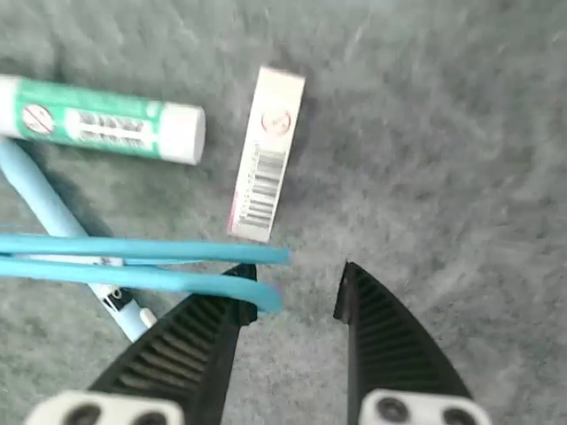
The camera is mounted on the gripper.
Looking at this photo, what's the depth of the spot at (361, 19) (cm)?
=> around 13.8 cm
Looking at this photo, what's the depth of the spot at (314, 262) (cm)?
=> around 16.5 cm
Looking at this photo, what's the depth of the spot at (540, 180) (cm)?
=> around 15.4 cm
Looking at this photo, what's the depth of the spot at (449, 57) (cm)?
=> around 14.2 cm
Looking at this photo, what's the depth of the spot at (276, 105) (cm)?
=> around 13.2 cm
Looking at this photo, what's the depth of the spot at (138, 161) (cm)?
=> around 15.4 cm
